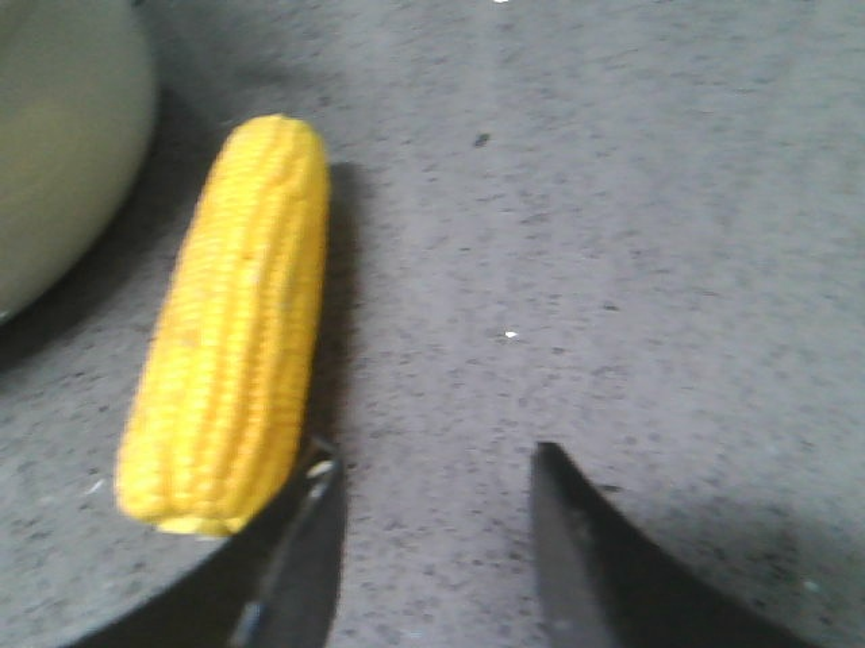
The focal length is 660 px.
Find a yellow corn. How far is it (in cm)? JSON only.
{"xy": [211, 438], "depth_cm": 18.9}
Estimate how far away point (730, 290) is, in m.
0.248
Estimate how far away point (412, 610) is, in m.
0.206
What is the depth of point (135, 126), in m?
0.279
